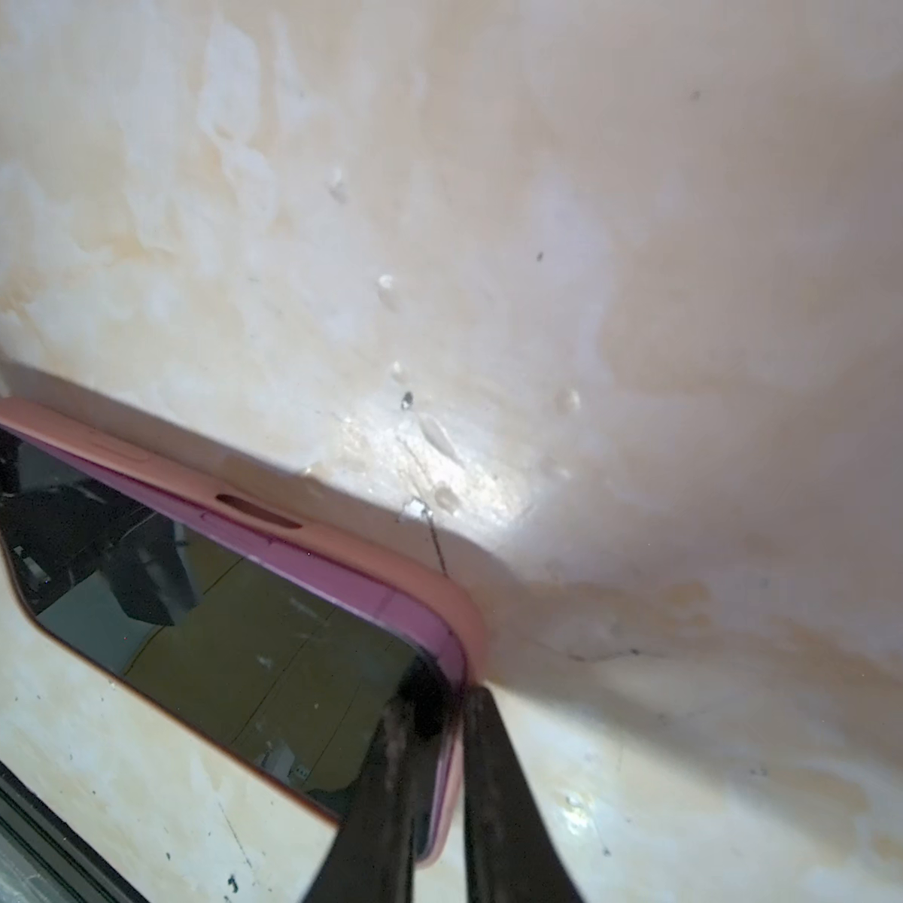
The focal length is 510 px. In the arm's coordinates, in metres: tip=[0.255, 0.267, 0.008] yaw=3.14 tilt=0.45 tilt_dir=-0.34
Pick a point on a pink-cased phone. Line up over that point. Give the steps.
Pink-cased phone: at (365, 578)
Spot straight below the gripper: (432, 716)
Offset right in the picture ≈ -0.016 m
Offset up in the picture ≈ 0.021 m
Picture right, in the arm's axes = (cos(yaw), sin(yaw)) = (cos(3.14), sin(3.14)) = (-1.000, 0.002)
Picture up, in the arm's axes = (-sin(yaw), cos(yaw)) = (-0.002, -1.000)
Move = offset right × picture right + offset up × picture up = -0.016 × (-1.000, 0.002) + 0.021 × (-0.002, -1.000) = (0.016, -0.021) m
Target = tip + move = (0.255, 0.267) + (0.016, -0.021) = (0.271, 0.246) m
Length of the move = √(0.016² + (-0.021)²) = 0.026 m
Lined up before the move (within 0.02 m)? 0.026 ≥ 0.02, so no
